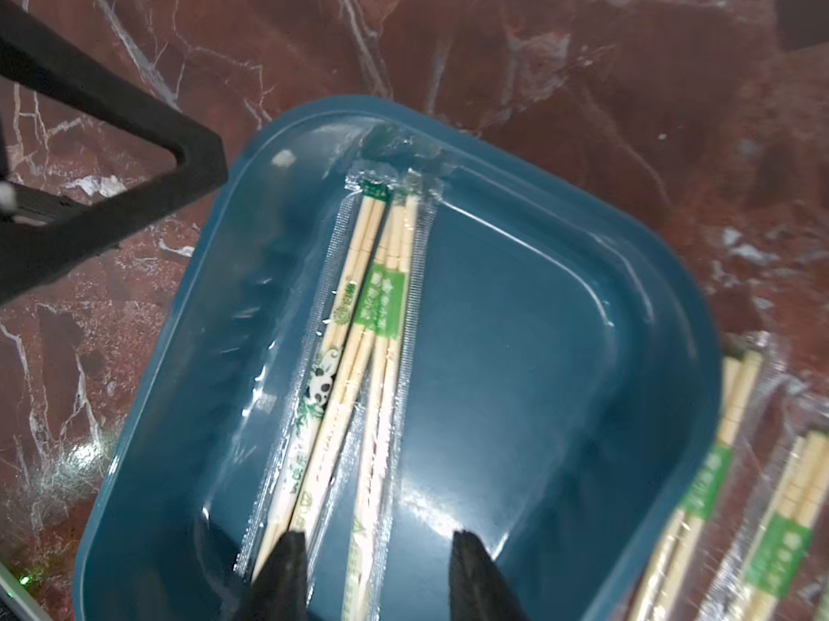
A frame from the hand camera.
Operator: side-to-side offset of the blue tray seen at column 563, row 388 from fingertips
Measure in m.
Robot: 0.074 right
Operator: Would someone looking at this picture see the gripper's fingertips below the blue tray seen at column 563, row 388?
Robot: yes
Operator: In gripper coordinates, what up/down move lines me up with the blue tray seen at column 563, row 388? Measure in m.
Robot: 0.037 down
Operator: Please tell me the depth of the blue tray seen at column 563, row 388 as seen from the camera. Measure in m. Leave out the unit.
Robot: 0.194
